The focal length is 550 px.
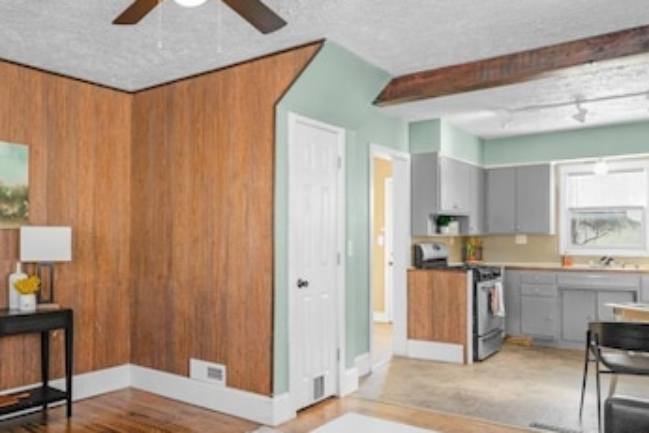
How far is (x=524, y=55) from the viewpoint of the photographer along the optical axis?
4.29 meters

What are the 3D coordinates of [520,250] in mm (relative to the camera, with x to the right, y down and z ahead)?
(2423, 455, 7601)

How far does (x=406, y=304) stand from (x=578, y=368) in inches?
66.5

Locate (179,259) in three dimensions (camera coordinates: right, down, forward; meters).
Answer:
(-1.19, 0.35, 4.29)

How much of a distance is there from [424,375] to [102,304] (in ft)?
9.91

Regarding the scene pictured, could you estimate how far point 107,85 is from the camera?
4.41m

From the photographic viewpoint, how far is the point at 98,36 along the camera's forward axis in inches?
132

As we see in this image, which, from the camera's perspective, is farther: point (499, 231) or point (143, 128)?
point (499, 231)

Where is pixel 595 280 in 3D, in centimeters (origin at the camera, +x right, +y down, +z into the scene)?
(289, 72, 665)

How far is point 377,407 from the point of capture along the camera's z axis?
4258mm

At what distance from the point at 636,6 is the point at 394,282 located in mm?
3534

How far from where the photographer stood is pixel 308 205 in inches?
166

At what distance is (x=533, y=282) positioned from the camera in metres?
6.93

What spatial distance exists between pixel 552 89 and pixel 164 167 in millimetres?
3372

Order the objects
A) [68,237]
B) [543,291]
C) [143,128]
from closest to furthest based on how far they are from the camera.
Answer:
[68,237]
[143,128]
[543,291]

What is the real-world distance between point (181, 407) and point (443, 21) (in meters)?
3.22

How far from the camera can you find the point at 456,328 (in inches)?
233

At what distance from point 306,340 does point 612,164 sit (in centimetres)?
488

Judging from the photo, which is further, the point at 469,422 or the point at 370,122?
the point at 370,122

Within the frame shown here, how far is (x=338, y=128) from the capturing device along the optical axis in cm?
461

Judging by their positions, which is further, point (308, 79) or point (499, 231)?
point (499, 231)

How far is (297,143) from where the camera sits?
409 centimetres

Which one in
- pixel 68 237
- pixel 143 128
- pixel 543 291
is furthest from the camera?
pixel 543 291
